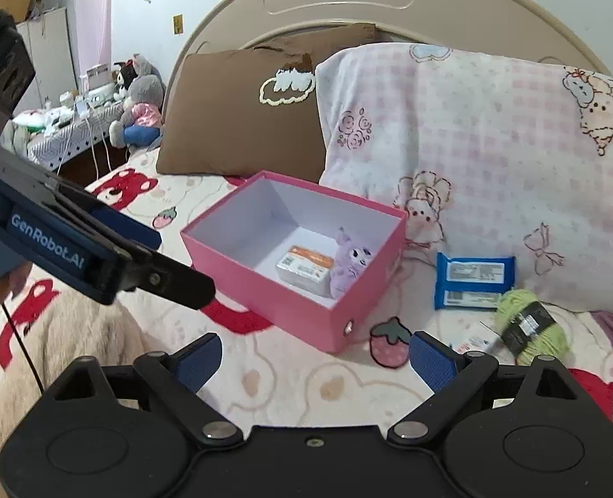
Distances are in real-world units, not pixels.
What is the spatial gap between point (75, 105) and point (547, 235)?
5.871 ft

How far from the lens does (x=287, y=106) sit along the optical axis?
64.9 centimetres

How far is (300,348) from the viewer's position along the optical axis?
429 mm

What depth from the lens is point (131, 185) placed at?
2.800 ft

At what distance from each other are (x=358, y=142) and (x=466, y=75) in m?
0.224

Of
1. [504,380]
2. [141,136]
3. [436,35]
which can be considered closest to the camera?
[504,380]

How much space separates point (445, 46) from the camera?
0.486 metres

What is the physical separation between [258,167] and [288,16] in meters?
0.402

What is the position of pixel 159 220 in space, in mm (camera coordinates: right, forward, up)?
(-350, 716, 71)

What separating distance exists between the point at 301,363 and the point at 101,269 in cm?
35.5

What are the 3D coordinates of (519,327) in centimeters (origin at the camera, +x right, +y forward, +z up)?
(27.1, 33.9, -9.7)

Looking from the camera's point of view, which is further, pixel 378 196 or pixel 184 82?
pixel 184 82

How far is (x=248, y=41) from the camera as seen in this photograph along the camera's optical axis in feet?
2.525

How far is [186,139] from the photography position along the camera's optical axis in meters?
0.816

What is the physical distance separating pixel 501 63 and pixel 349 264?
0.419 metres

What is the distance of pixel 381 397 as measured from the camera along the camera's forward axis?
357mm

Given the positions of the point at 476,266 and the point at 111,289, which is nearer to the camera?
the point at 111,289

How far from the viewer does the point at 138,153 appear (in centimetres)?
122.3

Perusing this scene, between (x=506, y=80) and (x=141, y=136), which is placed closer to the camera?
(x=506, y=80)

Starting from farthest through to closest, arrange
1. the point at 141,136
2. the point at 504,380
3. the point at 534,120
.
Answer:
the point at 141,136, the point at 534,120, the point at 504,380

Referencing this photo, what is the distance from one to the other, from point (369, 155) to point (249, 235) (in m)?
0.270

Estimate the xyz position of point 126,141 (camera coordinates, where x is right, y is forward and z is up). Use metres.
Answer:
(-0.784, 1.202, 0.473)

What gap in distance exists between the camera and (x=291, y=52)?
63.4 cm
